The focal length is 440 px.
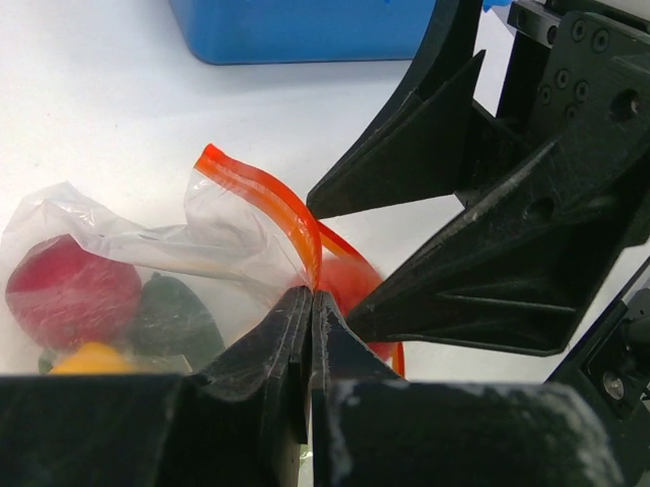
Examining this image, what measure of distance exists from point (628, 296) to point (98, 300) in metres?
0.595

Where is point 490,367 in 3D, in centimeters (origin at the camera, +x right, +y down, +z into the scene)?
(16.2, 12.2, 42.9)

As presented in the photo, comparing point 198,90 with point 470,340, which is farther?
point 198,90

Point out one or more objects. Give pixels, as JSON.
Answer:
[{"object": "zipper", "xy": [266, 198]}]

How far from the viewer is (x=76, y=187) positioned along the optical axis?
34.6cm

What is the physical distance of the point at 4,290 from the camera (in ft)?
0.969

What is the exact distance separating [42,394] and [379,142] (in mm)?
185

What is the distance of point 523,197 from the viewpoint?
13.3cm

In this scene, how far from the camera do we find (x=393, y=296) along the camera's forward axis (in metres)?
0.151

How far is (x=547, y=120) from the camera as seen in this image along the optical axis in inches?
6.23

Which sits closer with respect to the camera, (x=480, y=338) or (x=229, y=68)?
(x=480, y=338)

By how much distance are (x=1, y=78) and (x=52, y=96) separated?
0.126ft

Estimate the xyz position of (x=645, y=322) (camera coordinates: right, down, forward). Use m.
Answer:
(0.366, 0.090, 0.495)

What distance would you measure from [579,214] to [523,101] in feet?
0.261

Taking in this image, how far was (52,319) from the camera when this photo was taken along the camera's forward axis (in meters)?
0.274

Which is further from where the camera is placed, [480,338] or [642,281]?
[642,281]

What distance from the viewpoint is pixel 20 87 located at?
14.27 inches

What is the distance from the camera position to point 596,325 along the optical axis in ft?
1.674
